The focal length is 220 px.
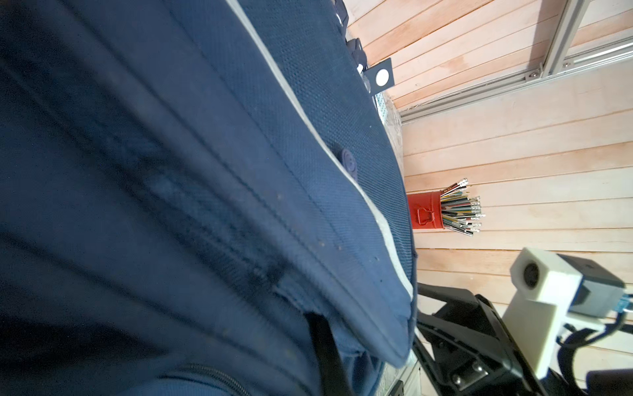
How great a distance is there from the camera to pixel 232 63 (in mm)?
63

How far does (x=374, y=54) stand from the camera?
56.9cm

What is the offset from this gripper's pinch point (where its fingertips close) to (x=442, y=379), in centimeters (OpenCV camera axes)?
(11.4, 8.9, 9.4)

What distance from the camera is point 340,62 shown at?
0.473ft

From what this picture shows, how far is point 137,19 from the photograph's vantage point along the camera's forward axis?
0.050 m

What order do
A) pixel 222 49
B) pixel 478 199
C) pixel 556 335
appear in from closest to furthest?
pixel 222 49, pixel 556 335, pixel 478 199

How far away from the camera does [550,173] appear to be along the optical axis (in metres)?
0.593

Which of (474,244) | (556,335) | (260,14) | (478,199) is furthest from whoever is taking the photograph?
(474,244)

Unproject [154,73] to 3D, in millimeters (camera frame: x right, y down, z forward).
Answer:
(-35, -28, 50)

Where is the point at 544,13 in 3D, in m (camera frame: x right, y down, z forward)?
(0.499, -0.380, 0.474)

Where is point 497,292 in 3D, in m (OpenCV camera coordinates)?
(0.534, 0.234, 0.628)

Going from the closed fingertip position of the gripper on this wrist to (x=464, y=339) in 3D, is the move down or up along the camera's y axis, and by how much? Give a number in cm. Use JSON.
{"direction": "down", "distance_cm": 4.9}

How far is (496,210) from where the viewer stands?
650 millimetres

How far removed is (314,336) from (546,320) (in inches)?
7.78

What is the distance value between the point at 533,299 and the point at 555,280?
0.021 meters

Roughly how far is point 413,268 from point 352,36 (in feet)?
1.803

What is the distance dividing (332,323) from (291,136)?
7.3 cm

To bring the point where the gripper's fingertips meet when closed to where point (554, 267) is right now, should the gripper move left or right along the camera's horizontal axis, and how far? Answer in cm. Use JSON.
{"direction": "right", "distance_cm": 17.5}

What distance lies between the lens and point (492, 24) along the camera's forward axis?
49.5 centimetres

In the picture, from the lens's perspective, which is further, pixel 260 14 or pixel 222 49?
pixel 260 14

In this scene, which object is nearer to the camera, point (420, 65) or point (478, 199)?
point (478, 199)

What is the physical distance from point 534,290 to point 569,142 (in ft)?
2.247

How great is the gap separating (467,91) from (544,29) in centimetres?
19.3

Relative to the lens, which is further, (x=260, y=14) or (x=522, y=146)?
(x=522, y=146)

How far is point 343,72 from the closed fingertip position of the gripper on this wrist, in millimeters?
144

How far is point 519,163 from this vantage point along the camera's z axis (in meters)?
0.631

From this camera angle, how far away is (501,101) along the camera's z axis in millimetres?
662
